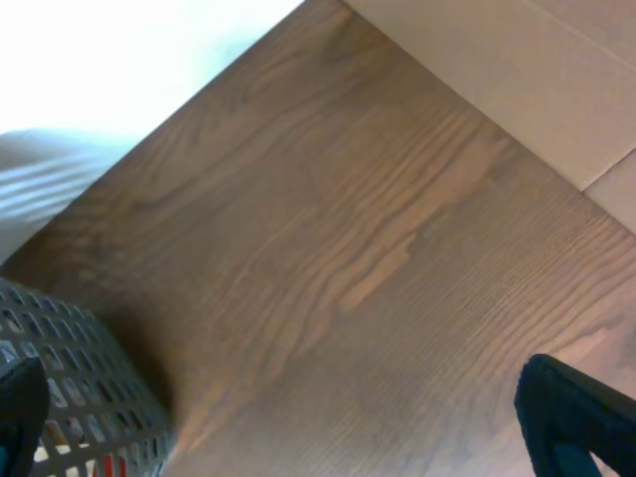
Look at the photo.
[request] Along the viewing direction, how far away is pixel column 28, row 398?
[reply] Approximately 8.0 cm
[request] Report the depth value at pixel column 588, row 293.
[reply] Approximately 44.8 cm
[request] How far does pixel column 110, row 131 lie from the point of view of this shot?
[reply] Approximately 51.7 cm
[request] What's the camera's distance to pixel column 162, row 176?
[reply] Approximately 55.0 cm
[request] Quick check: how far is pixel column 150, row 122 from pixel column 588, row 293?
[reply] Approximately 54.5 cm
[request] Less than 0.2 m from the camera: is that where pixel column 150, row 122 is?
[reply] No
